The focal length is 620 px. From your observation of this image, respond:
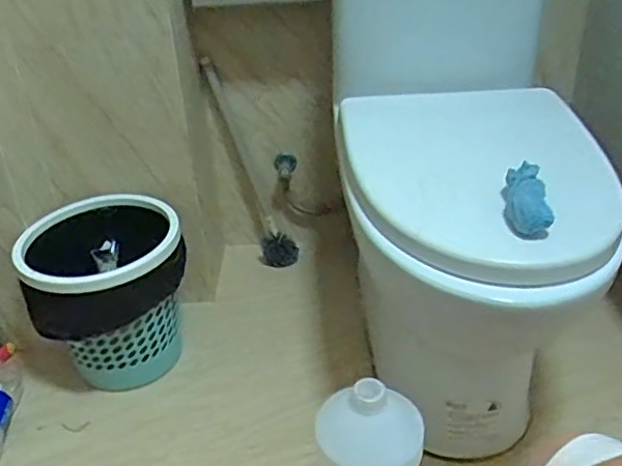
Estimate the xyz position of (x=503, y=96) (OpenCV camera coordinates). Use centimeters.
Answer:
(30.9, -21.9, 99.3)

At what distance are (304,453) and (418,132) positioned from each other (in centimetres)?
58.3

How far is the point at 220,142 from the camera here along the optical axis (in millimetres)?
1290

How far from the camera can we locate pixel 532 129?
1080 mm

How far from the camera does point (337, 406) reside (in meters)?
0.739

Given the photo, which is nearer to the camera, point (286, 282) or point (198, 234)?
point (198, 234)

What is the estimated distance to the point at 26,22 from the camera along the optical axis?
0.971m

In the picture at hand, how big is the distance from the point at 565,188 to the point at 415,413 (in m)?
0.650

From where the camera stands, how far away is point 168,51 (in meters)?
1.011

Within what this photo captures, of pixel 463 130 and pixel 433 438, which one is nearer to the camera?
pixel 433 438

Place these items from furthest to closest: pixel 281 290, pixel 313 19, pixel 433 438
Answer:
pixel 281 290, pixel 313 19, pixel 433 438

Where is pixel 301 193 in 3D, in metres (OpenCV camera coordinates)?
(-0.022, -0.088, 1.354)

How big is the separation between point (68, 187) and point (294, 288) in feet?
1.638

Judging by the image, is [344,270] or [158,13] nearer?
[158,13]

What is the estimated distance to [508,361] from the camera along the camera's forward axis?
2.807 feet

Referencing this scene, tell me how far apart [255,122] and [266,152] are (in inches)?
2.79

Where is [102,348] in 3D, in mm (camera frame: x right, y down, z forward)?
(-350, 194, 1027)

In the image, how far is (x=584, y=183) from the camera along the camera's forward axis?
3.909 feet

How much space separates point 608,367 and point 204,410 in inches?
27.82

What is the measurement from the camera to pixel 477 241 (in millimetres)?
1346

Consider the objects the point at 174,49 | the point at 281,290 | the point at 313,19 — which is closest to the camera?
the point at 174,49

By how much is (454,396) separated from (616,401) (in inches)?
14.44

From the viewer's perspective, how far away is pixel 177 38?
102.4 cm
